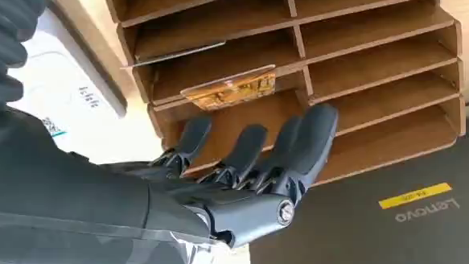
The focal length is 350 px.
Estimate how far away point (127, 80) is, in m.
0.322
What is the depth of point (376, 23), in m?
0.238
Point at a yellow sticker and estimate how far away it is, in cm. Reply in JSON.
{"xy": [440, 188], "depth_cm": 36.3}
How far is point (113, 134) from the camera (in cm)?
36.1
